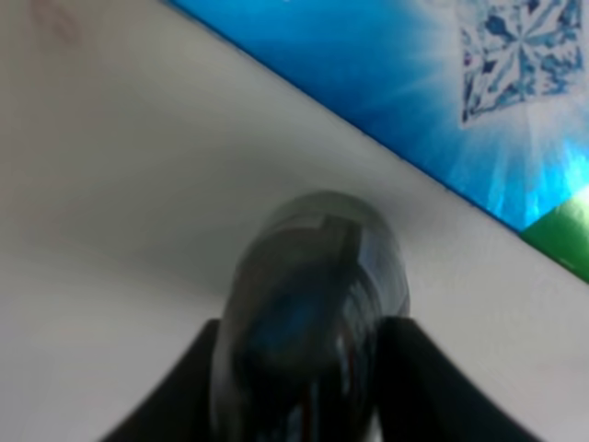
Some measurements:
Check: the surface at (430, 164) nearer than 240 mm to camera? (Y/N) Y
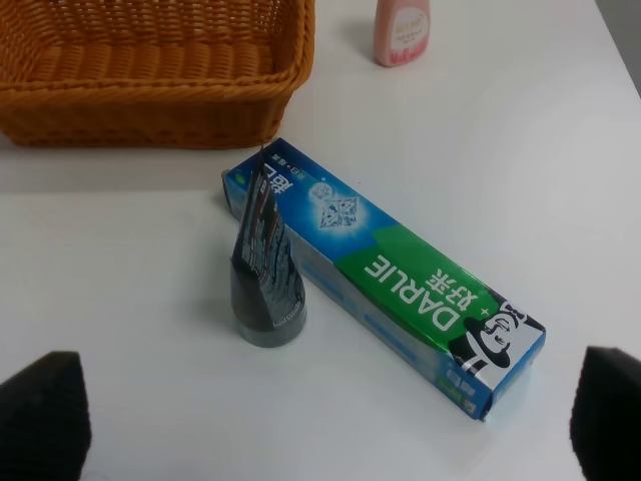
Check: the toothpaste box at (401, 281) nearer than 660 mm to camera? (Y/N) Y
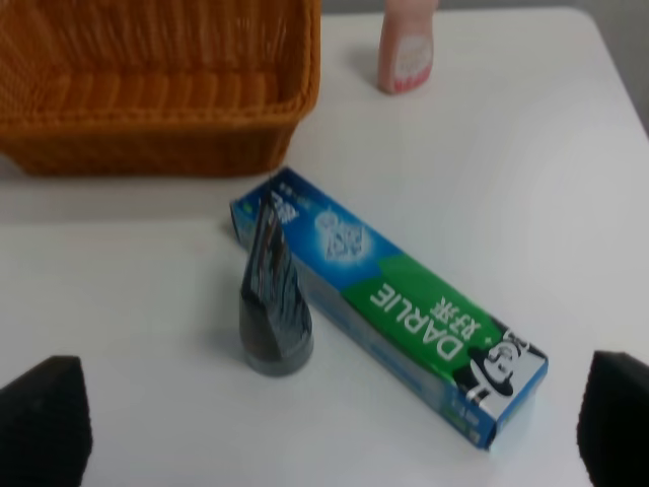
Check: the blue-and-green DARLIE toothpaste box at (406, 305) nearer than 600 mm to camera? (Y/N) Y
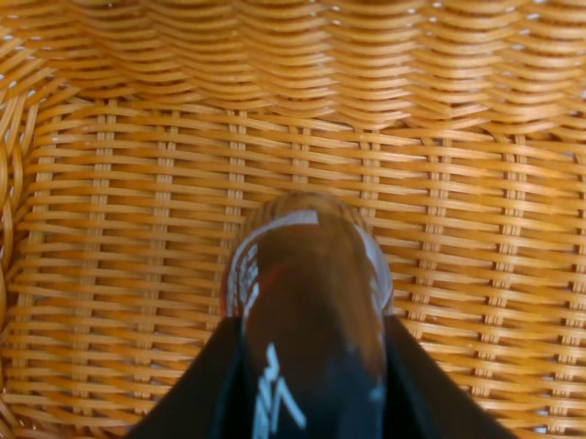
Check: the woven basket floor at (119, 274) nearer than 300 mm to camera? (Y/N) Y
